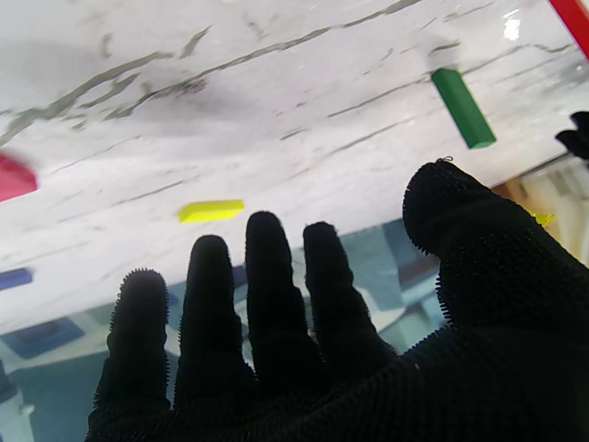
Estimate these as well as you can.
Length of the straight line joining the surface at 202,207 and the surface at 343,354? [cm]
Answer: 14.5 centimetres
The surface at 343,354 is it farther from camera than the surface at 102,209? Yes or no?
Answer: no
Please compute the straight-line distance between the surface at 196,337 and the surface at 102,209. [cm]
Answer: 10.1 centimetres
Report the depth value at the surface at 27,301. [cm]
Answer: 29.2 centimetres
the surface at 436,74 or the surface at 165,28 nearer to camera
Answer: the surface at 165,28
